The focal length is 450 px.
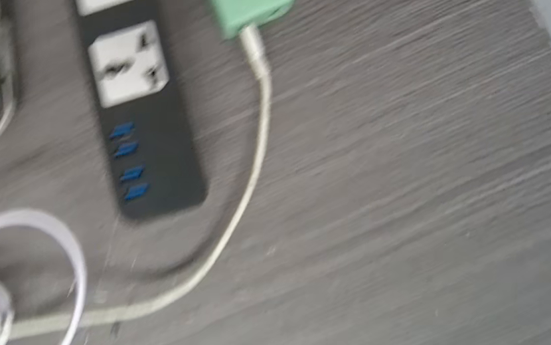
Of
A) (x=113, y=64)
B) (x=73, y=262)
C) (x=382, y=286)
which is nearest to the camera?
(x=113, y=64)

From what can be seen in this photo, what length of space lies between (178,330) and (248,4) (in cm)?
17.2

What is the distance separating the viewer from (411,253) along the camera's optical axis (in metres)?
0.27

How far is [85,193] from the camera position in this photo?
0.803 ft

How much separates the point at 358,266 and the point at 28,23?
0.23 meters

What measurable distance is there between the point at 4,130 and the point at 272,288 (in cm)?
17.8

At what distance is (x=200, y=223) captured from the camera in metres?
0.25

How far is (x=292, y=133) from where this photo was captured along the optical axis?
264mm

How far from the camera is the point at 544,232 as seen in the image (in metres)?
0.28

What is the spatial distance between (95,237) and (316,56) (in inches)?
6.34

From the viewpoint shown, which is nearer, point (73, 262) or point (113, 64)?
point (113, 64)

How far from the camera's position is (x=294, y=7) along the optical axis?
0.27m

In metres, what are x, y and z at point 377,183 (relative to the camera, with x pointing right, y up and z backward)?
(0.052, -0.005, -0.270)

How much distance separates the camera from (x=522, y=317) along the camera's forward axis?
10.93 inches

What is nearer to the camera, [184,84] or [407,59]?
[184,84]

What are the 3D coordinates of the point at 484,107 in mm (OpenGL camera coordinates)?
(108, 35, -281)

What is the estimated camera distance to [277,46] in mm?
265

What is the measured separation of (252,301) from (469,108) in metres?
0.15

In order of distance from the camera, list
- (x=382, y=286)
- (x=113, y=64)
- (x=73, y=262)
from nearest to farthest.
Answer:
(x=113, y=64), (x=73, y=262), (x=382, y=286)

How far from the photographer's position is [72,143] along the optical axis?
9.61 inches

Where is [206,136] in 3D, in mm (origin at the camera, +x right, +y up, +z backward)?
(-41, 19, -256)

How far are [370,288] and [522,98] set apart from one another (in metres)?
0.13

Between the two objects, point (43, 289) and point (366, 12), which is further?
point (366, 12)
